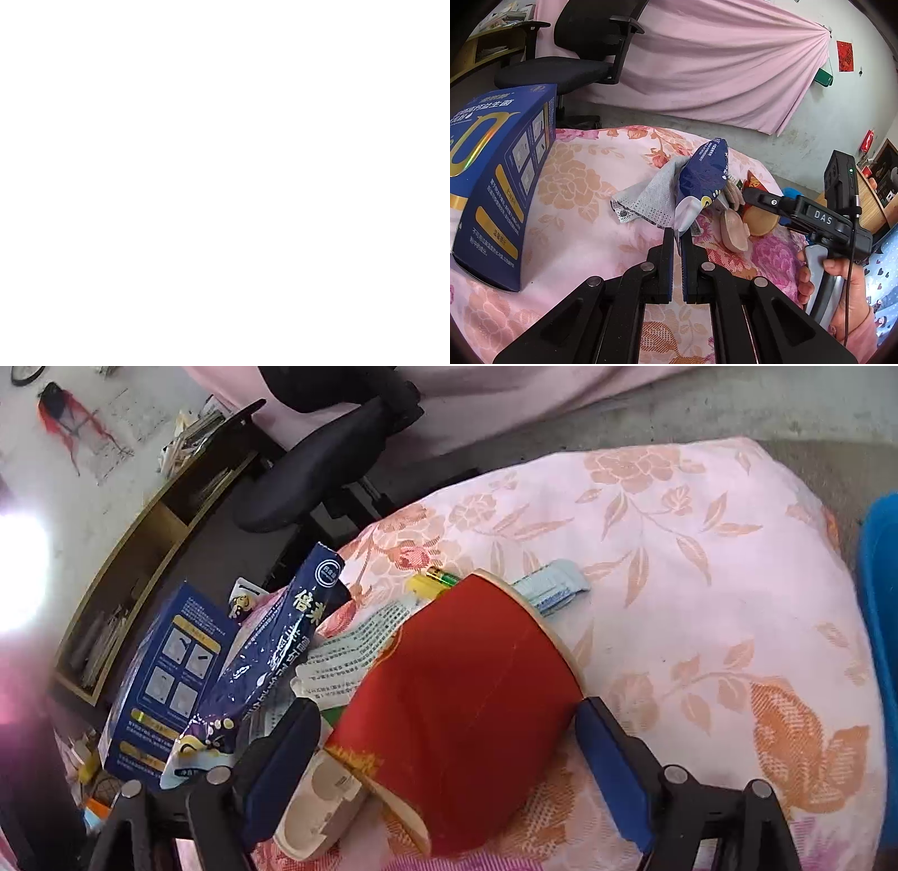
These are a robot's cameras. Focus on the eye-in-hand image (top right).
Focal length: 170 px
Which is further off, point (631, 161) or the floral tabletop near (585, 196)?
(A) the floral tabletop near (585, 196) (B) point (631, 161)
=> (B) point (631, 161)
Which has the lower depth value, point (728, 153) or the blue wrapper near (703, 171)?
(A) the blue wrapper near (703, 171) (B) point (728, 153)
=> (A) the blue wrapper near (703, 171)
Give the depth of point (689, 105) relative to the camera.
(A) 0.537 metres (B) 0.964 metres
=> (B) 0.964 metres
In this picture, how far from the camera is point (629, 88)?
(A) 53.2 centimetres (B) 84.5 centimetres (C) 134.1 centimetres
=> (B) 84.5 centimetres
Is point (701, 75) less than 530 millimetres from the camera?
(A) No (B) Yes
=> (A) No
